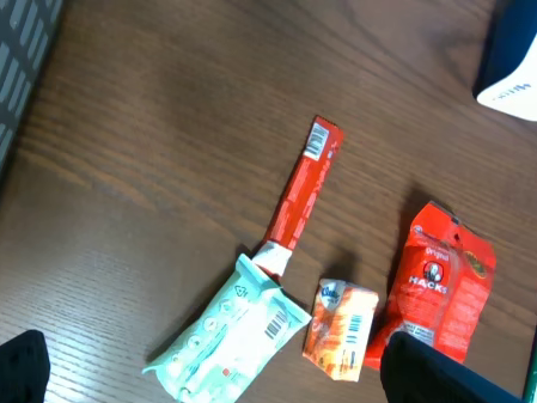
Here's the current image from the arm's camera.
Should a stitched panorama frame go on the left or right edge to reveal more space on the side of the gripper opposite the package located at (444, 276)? left
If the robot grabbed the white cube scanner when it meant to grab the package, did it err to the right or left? right
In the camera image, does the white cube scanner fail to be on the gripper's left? yes
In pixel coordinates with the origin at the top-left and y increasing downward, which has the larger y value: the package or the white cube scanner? the package
